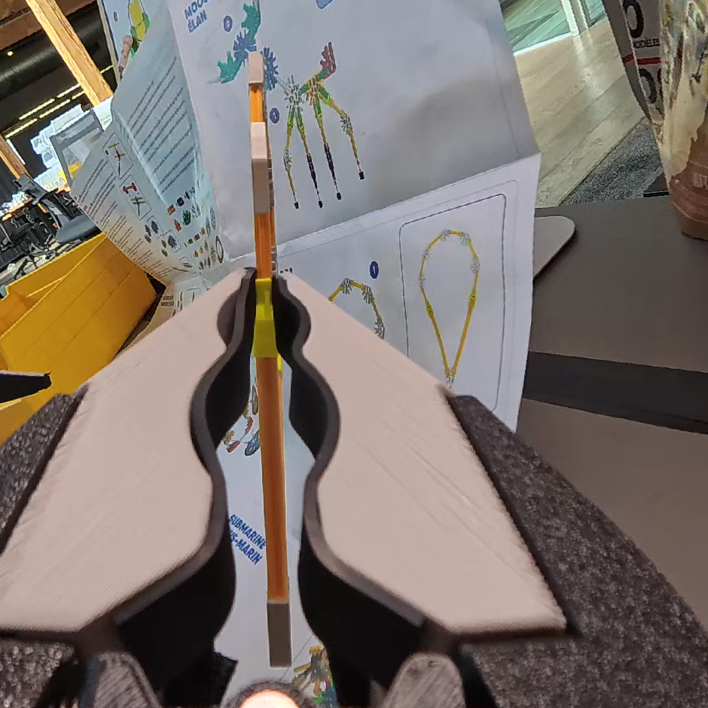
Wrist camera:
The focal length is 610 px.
Input: Say which is nearer to the lens: the point at (x=118, y=50) or the point at (x=482, y=158).
A) the point at (x=118, y=50)
B) the point at (x=482, y=158)
Output: B
Input: Say which is nearer to the lens: the point at (x=450, y=693) or the point at (x=385, y=25).
A) the point at (x=450, y=693)
B) the point at (x=385, y=25)
Output: A
Input: Say which is nearer to the lens: the point at (x=550, y=98) or the point at (x=368, y=93).
A) the point at (x=368, y=93)
B) the point at (x=550, y=98)
Output: A
Input: What's the length of the vector from the point at (x=550, y=98) to the point at (x=202, y=61)?
A) 1987 millimeters
B) 4740 millimeters
C) 3069 millimeters
Output: C
Input: Can you tell how far the point at (x=202, y=61) is from the camera?
A) 299 millimeters
B) 155 millimeters
Output: A
